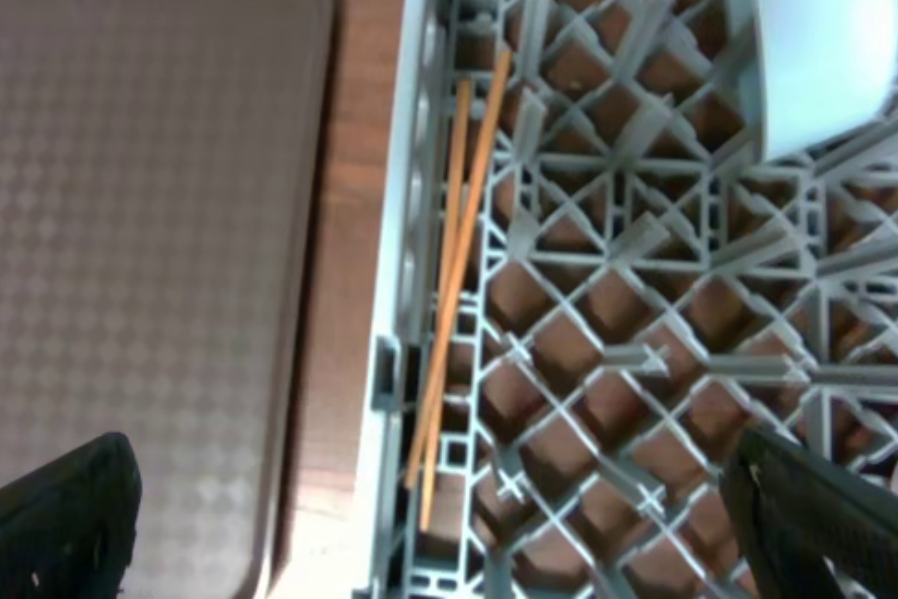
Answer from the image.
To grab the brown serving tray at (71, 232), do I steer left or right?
Left.

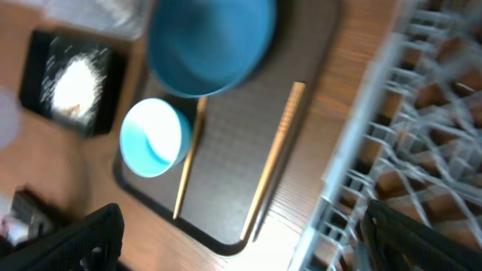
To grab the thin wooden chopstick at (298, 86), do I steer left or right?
Right.

